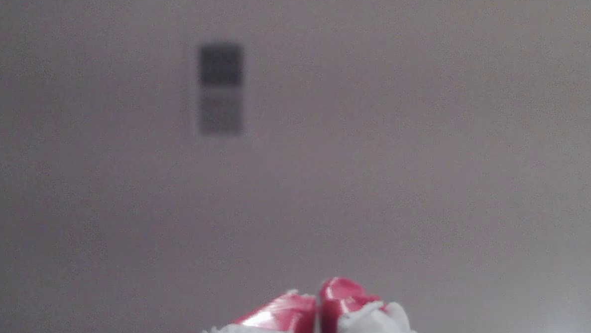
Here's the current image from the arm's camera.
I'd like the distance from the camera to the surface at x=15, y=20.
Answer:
74.3cm
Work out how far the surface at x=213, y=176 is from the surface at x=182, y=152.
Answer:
5.2cm
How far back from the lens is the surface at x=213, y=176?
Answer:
81.1cm
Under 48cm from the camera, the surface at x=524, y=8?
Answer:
No
